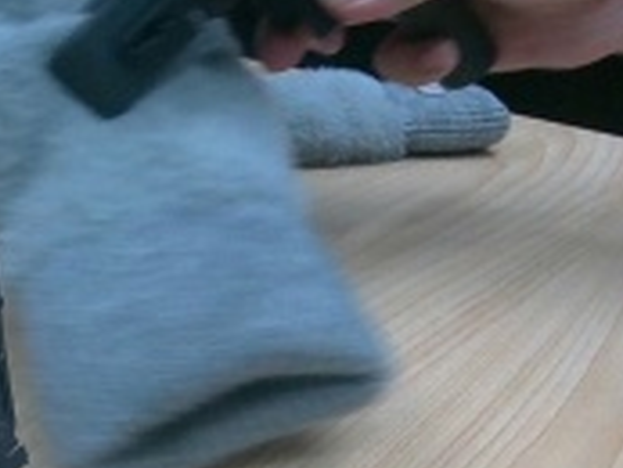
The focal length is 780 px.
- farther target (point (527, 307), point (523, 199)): point (523, 199)
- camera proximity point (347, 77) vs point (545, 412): point (545, 412)
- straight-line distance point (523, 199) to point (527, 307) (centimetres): 11.0
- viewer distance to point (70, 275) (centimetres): 19.2
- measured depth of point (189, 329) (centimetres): 18.3
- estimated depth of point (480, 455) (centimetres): 20.2
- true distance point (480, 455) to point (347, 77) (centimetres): 26.4
